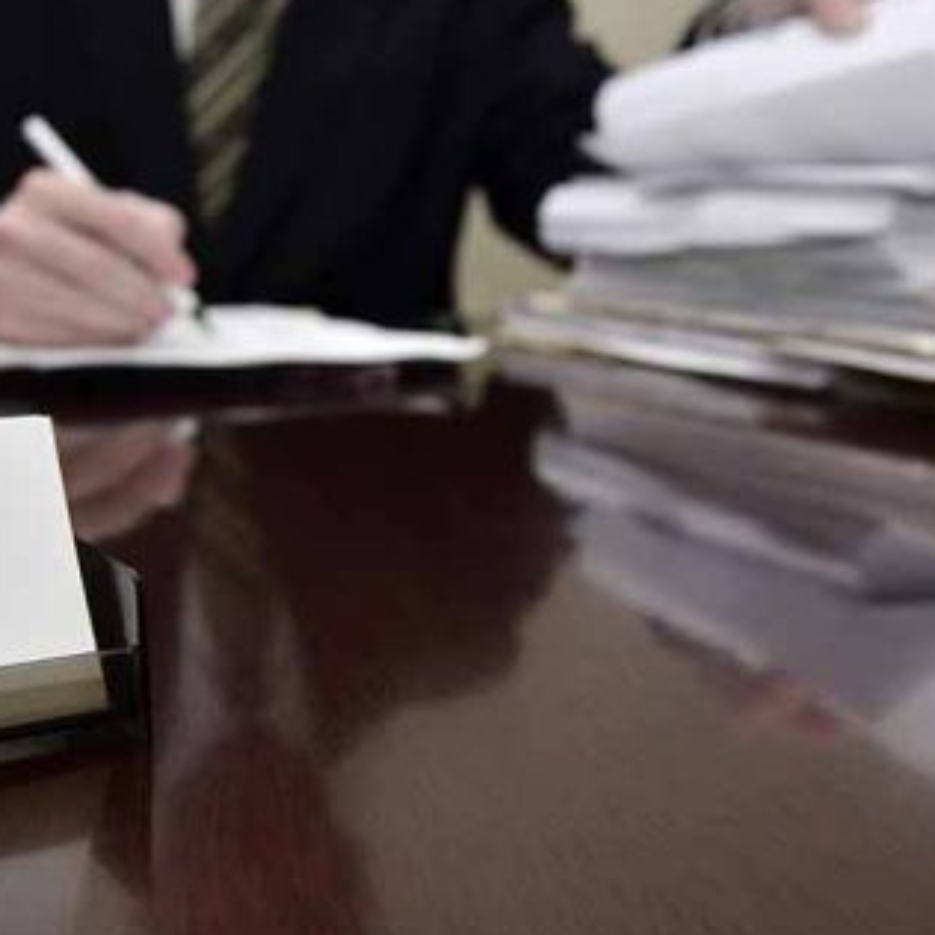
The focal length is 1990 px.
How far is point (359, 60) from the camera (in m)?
1.38
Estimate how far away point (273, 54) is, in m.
1.36
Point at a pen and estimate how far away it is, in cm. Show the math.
Pixel: (84, 176)
Endpoints: (28, 119), (205, 321)
Size in pixels = √((205 - 28)² + (321 - 119)²) = 269 px
True size ≈ 12.7 cm
Depth = focal length × true size / size in pixels = 1990 × 12.7 / 269 = 94.0 cm
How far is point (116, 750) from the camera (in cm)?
46.9
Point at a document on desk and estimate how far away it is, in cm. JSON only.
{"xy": [217, 347], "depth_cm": 94.1}
